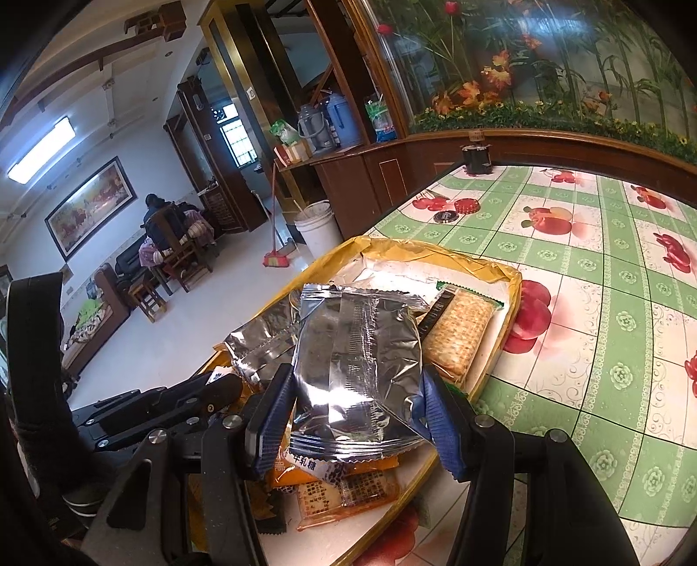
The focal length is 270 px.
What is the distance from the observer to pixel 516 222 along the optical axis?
0.294m

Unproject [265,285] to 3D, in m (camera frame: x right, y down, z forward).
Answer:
(-0.725, -0.113, 2.065)

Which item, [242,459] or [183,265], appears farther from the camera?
[183,265]

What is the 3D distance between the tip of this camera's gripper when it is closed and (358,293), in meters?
0.045

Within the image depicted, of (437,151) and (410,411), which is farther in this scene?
(437,151)

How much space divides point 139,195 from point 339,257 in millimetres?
5144

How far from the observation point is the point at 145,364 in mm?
1837

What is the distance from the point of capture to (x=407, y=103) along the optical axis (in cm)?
110.7

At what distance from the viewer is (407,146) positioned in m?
1.219

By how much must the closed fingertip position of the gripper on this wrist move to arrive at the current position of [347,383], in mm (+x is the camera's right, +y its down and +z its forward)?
(-4, 0, -17)

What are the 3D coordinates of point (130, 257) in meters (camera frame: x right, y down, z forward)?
(-3.754, -0.714, 3.248)

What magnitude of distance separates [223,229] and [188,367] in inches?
116.86

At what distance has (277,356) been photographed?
20.8cm

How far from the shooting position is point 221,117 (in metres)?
3.766

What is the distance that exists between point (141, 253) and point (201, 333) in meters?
1.715

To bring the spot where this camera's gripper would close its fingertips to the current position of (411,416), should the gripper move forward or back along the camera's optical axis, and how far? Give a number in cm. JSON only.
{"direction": "back", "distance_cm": 2.5}

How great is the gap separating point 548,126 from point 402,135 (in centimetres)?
75.4

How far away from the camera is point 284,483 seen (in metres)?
0.128

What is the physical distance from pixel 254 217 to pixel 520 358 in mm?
3888

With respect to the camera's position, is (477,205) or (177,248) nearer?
(477,205)

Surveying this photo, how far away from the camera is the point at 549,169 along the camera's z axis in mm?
382

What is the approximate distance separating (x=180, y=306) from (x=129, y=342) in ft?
3.074

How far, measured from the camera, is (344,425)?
4.12 inches

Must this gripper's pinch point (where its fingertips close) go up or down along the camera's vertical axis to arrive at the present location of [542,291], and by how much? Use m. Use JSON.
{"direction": "up", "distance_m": 0.044}

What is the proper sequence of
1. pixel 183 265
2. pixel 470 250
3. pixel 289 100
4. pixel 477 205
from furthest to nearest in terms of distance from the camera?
pixel 183 265
pixel 289 100
pixel 477 205
pixel 470 250

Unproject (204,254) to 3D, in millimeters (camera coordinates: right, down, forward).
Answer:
(-1987, -606, 3108)

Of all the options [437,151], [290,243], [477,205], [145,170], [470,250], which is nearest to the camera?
[470,250]
